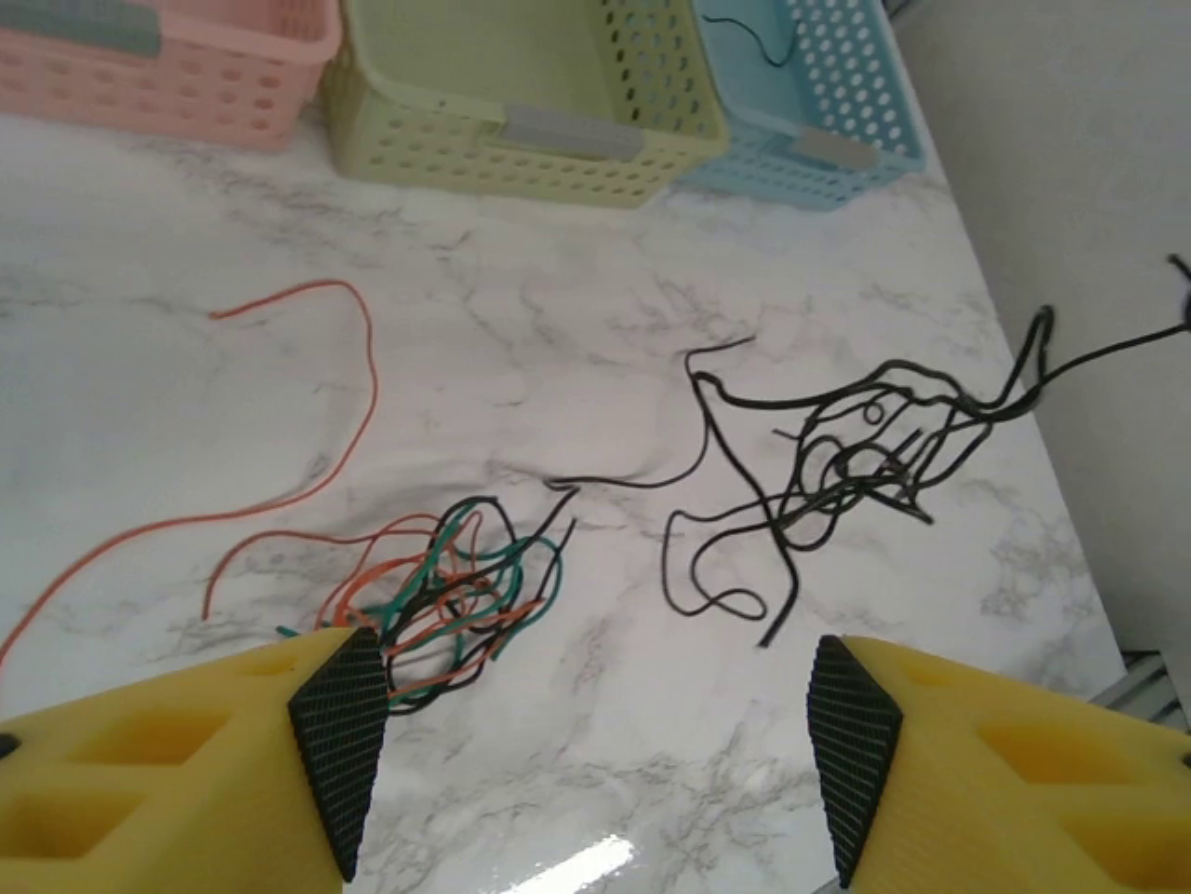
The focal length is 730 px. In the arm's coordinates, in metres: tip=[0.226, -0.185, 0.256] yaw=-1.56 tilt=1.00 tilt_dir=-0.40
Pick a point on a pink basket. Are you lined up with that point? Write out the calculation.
Pink basket: pixel (233, 75)
Going straight down, the gripper lands at: (280, 704)
Error right in the image: about -0.066 m
Error up in the image: about 0.237 m
Image right, in the arm's axes = (cos(yaw), sin(yaw)) = (cos(-1.56), sin(-1.56)) = (0.011, -1.000)
Image up, in the arm's axes = (-sin(yaw), cos(yaw)) = (1.000, 0.011)
Move = error right * image right + error up * image up = -0.066 * (0.011, -1.000) + 0.237 * (1.000, 0.011) = (0.236, 0.069) m
Goal = tip + move = (0.226, -0.185) + (0.236, 0.069) = (0.462, -0.116) m
Distance to move = sqrt(0.236^2 + 0.069^2) = 0.246 m
Lined up (within 0.02 m)? 0.246 >= 0.02, so no
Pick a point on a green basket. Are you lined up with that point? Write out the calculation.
Green basket: pixel (535, 125)
Going straight down, the gripper lands at: (280, 704)
Error right in the image: about 0.058 m
Error up in the image: about 0.254 m
Image right, in the arm's axes = (cos(yaw), sin(yaw)) = (cos(-1.56), sin(-1.56)) = (0.011, -1.000)
Image up, in the arm's axes = (-sin(yaw), cos(yaw)) = (1.000, 0.011)
Move = error right * image right + error up * image up = 0.058 * (0.011, -1.000) + 0.254 * (1.000, 0.011) = (0.255, -0.055) m
Goal = tip + move = (0.226, -0.185) + (0.255, -0.055) = (0.481, -0.240) m
Distance to move = sqrt(0.255^2 + (-0.055)^2) = 0.261 m
Lined up (within 0.02 m)? 0.261 >= 0.02, so no
